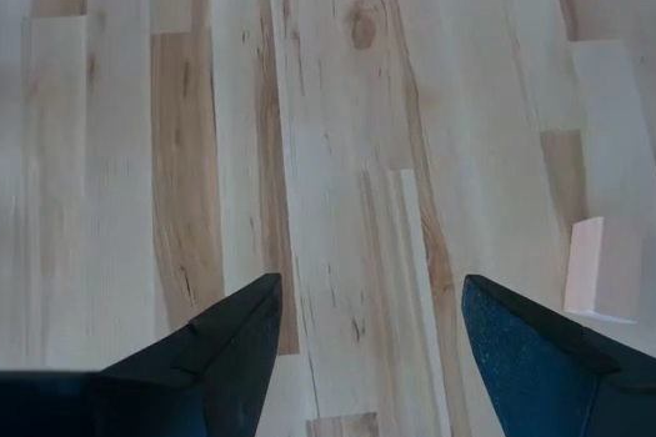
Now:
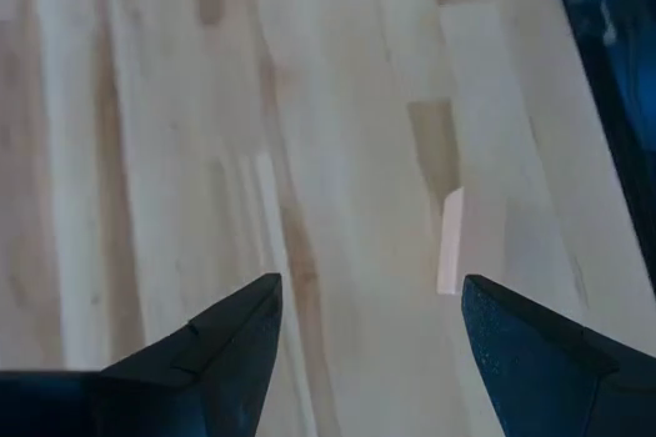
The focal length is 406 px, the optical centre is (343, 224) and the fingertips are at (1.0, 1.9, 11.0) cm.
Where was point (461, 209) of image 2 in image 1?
[600, 237]
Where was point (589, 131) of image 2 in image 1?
out of view
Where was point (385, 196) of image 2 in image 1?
[517, 218]
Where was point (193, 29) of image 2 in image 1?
[345, 51]
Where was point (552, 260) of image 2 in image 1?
out of view
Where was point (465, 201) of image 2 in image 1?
[603, 231]
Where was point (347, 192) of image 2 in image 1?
[483, 211]
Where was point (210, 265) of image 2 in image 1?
[358, 270]
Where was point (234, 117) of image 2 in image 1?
[381, 133]
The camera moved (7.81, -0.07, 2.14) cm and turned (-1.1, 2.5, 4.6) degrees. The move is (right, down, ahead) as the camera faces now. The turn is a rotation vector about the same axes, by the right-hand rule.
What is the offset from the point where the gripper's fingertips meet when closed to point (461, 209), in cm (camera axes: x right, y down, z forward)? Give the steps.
In image 1: (600, 237)
Lens distortion: small
Corrected for the turn = (600, 237) rotated by (1.1, -2.5, -4.6) degrees = (576, 210)
Parallax in x = 576 - 461 = 115 px
Pixels from centre = 576 - 343 = 233 px
Depth = (focal length · move right - pixels from centre · move ahead) / parallax = (406 · 7.81 - 233 · 2.14) / 115 = (3170.86 - 498.62) / 115 = 2672.24 / 115 = 23.2 cm
Right of the camera = (x - centre x) · depth / focal length = (461 - 343) · 23.2 / 406 = 6.7 cm
Down from the camera = (y - centre y) · depth / focal length = (209 - 224) · 23.2 / 406 = -0.9 cm
From the fingertips = (right, down, depth) - fingertips = (6.7, -0.9, 23.2) - (1.0, 1.9, 11.0) = (5.7, -2.8, 12.2) cm
Between the fingers? no
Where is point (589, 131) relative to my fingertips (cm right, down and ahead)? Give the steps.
In image 1: out of view, so can't triangulate
Estimated depth ≈ 27.0 cm
Right of the camera ≈ 16.6 cm
Down from the camera ≈ -6.3 cm
From the fingertips = (right, down, depth) - fingertips = (16.6, -6.3, 27.0) - (1.0, 1.9, 11.0) = (15.6, -8.2, 16.0) cm
Between the fingers? no
